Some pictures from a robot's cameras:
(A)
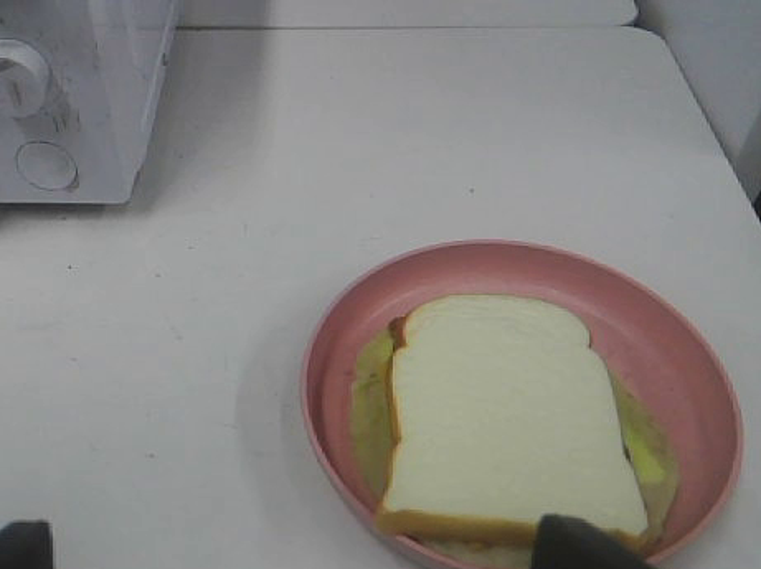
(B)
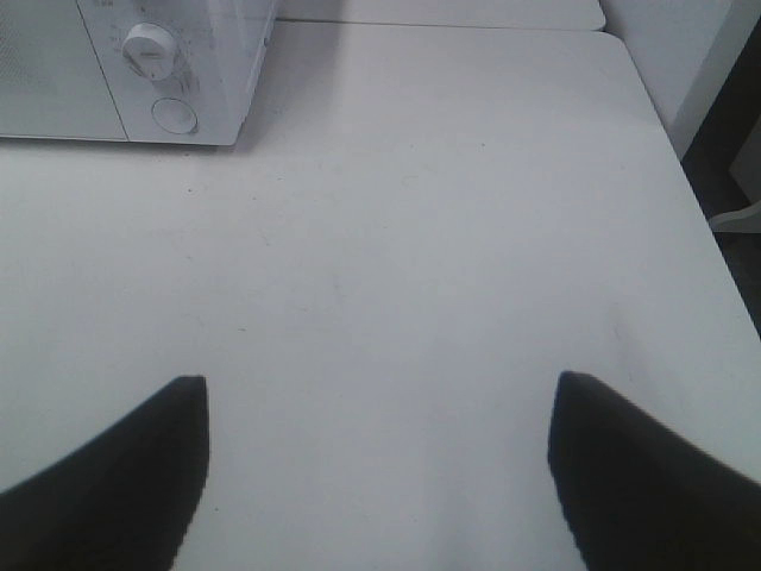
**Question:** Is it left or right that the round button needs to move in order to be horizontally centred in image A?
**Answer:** Right.

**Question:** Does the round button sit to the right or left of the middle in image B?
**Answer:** Left.

